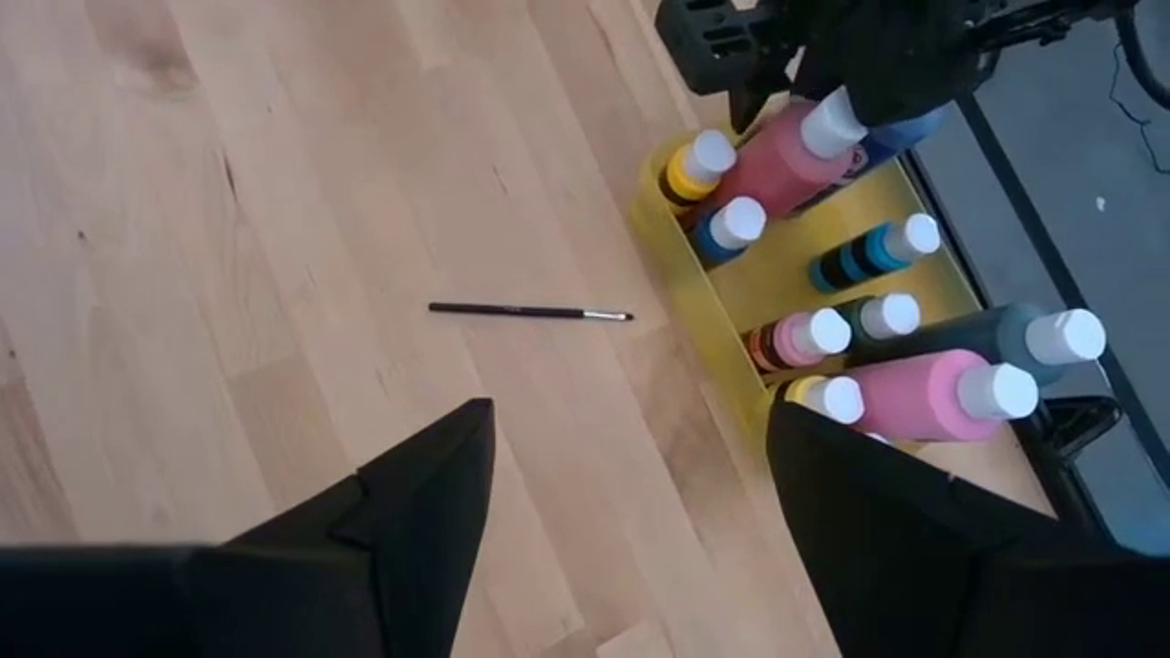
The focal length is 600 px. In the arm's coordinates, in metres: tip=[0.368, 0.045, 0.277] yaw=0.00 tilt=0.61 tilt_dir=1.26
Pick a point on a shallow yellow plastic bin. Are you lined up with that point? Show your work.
Shallow yellow plastic bin: pixel (757, 289)
Going straight down, the gripper lands at: (507, 446)
Gap right in the picture ≈ 0.188 m
Gap up in the picture ≈ 0.118 m
Picture right, in the arm's axes = (cos(yaw), sin(yaw)) = (cos(0.00), sin(0.00)) = (1.000, 0.000)
Picture up, in the arm's axes = (-sin(yaw), cos(yaw)) = (0.000, 1.000)
Move = gap right * picture right + gap up * picture up = 0.188 * (1.000, 0.000) + 0.118 * (0.000, 1.000) = (0.188, 0.118) m
New position = tip + move = (0.368, 0.045) + (0.188, 0.118) = (0.556, 0.163) m
Distance to move = sqrt(0.188^2 + 0.118^2) = 0.222 m
Lined up (within 0.02 m)? 0.222 >= 0.02, so no
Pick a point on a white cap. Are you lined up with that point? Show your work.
White cap: pixel (1063, 335)
Going straight down, the gripper lands at: (507, 446)
Gap right in the picture ≈ 0.276 m
Gap up in the picture ≈ 0.055 m
Picture right, in the arm's axes = (cos(yaw), sin(yaw)) = (cos(0.00), sin(0.00)) = (1.000, 0.000)
Picture up, in the arm's axes = (-sin(yaw), cos(yaw)) = (0.000, 1.000)
Move = gap right * picture right + gap up * picture up = 0.276 * (1.000, 0.000) + 0.055 * (0.000, 1.000) = (0.276, 0.055) m
New position = tip + move = (0.368, 0.045) + (0.276, 0.055) = (0.644, 0.100) m
Distance to move = sqrt(0.276^2 + 0.055^2) = 0.281 m
Lined up (within 0.02 m)? 0.281 >= 0.02, so no
